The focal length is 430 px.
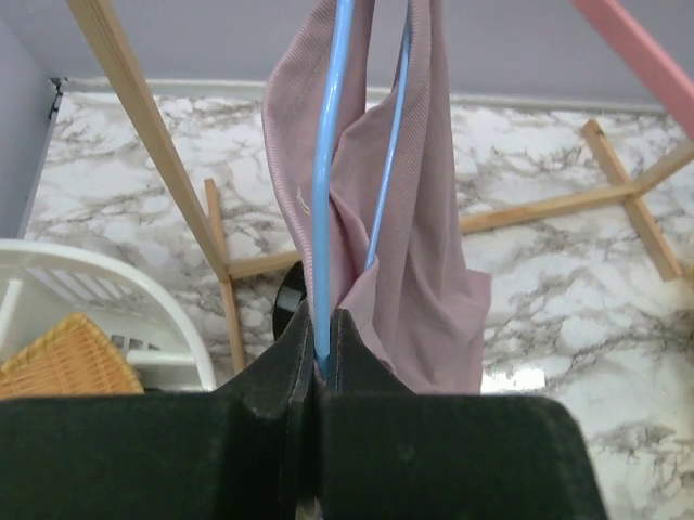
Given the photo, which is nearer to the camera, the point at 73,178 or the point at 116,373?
the point at 116,373

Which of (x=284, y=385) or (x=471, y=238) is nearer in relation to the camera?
(x=284, y=385)

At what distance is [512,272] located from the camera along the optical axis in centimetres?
57.6

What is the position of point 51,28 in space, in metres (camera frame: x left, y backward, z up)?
(0.405, -0.571, 0.321)

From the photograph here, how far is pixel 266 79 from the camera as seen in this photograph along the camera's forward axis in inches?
26.10

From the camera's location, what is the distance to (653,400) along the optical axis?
52.8 cm

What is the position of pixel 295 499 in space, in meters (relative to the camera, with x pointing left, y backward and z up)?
(0.009, -0.069, -0.038)

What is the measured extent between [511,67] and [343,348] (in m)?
0.689

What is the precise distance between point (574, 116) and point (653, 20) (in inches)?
6.08

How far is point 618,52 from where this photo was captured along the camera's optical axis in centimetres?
24.8

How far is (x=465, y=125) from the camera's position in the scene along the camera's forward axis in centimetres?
66.6

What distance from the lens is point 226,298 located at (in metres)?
0.503

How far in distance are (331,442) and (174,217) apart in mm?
582

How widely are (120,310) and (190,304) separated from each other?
0.076 meters

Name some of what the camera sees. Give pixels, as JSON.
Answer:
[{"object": "blue wire", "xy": [325, 195]}]

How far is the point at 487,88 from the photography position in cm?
69.0

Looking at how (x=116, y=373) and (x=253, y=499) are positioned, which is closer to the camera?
(x=253, y=499)

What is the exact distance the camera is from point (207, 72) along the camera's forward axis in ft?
2.118
